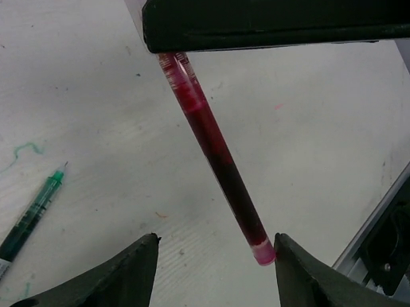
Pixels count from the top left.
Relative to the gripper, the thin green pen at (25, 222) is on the left.
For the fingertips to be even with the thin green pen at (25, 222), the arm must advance 0.9 inches.
